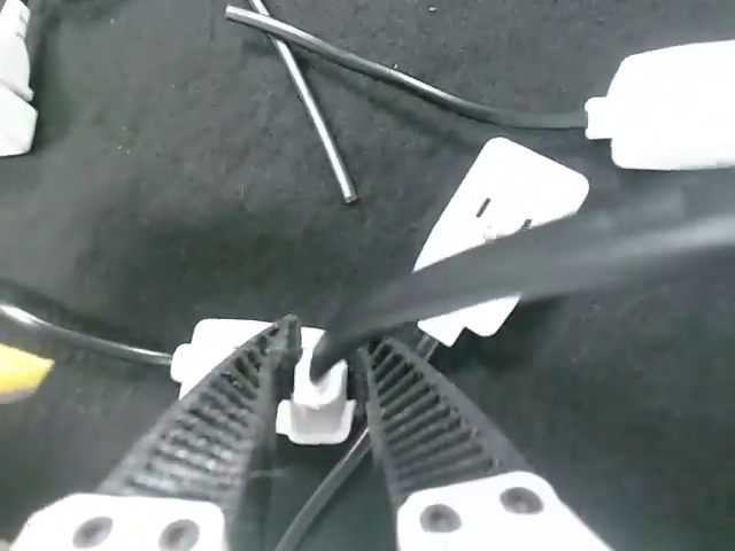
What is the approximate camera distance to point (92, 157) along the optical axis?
201 mm

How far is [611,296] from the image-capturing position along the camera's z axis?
0.476ft

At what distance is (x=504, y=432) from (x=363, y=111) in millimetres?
112

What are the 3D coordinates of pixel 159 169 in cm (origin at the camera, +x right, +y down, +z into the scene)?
(-8.1, -3.9, 19.2)

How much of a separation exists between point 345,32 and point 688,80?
11.2cm

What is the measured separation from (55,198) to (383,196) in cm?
13.0

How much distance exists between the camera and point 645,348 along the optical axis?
0.14 m

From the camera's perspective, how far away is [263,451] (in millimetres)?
92

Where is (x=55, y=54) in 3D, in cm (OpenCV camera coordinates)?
(-13.6, -9.4, 21.9)

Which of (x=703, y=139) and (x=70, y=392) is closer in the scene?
(x=703, y=139)

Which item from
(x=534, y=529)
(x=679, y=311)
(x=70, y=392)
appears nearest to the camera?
(x=534, y=529)

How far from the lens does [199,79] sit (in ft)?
0.65

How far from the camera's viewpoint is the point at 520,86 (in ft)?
0.55

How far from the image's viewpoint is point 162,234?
0.18 meters

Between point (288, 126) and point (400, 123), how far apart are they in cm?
4.0

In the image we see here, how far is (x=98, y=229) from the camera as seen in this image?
0.630 feet

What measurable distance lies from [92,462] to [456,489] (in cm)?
14.2

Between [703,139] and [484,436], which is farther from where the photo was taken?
[703,139]

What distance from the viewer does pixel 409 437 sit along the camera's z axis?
0.305 feet

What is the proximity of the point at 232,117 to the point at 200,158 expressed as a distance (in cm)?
1.9

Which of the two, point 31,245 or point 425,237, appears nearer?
point 425,237

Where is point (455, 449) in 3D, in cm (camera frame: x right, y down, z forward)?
(1.3, 3.0, 8.9)

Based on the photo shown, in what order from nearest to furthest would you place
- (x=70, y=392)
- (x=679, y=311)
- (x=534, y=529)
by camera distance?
1. (x=534, y=529)
2. (x=679, y=311)
3. (x=70, y=392)
